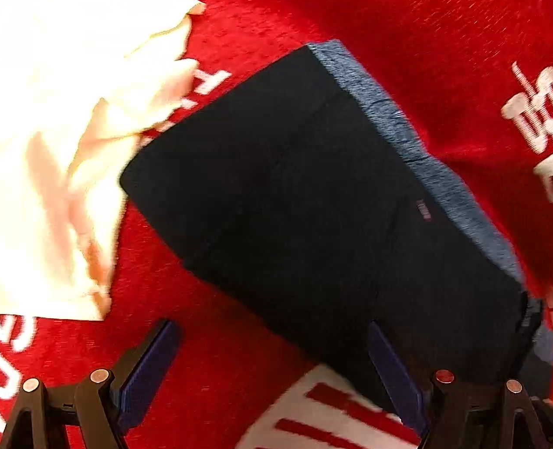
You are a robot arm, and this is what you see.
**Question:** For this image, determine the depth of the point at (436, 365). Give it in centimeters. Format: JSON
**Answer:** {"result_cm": 15.9}

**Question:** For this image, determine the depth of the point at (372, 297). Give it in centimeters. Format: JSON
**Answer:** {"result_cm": 15.8}

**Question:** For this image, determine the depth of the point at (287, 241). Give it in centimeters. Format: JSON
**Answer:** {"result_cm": 14.7}

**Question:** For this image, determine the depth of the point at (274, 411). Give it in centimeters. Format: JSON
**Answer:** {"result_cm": 13.0}

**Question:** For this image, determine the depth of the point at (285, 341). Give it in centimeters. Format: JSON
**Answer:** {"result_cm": 14.4}

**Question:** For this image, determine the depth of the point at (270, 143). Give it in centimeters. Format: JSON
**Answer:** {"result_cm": 15.2}

